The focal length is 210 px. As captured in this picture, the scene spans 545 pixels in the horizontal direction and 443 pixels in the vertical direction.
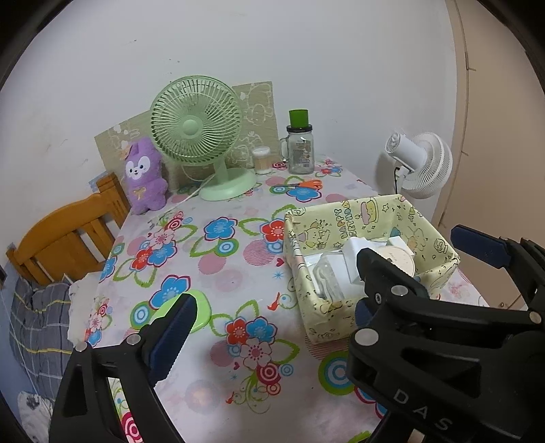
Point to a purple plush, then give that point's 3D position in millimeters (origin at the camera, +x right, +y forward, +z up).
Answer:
(143, 174), at (-369, 488, 180)

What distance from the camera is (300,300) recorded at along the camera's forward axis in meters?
0.226

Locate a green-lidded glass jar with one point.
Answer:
(300, 147)

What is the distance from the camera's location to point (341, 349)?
0.733 feet

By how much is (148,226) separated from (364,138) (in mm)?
824

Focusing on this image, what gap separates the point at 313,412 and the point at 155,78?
2.609ft

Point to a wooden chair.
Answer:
(65,235)

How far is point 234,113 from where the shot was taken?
1.228ft

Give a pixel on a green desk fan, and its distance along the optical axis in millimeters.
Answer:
(196, 124), 358 millimeters

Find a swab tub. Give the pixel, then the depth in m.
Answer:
[261,160], 0.593 m

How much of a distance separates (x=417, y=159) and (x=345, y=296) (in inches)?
27.46

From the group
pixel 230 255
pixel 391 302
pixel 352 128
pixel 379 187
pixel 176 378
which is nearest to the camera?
pixel 391 302

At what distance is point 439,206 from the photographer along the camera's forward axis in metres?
1.056

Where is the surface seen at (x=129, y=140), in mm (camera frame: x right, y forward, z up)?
(-453, 484, 304)

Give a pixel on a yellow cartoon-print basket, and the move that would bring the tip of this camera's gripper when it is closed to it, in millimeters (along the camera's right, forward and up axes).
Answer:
(341, 218), offset (96, 163, 63)

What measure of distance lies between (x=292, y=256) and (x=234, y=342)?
13.7 cm

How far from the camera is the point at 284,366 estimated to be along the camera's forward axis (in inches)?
8.59

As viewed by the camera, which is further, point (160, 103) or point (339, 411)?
point (160, 103)

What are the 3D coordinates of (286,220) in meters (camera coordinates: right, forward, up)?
(0.015, 0.268, 0.023)

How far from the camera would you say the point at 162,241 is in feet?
1.412

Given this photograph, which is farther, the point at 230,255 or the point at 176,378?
the point at 230,255

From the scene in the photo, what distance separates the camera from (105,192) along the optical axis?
50.7cm

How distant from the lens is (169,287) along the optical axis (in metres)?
0.328
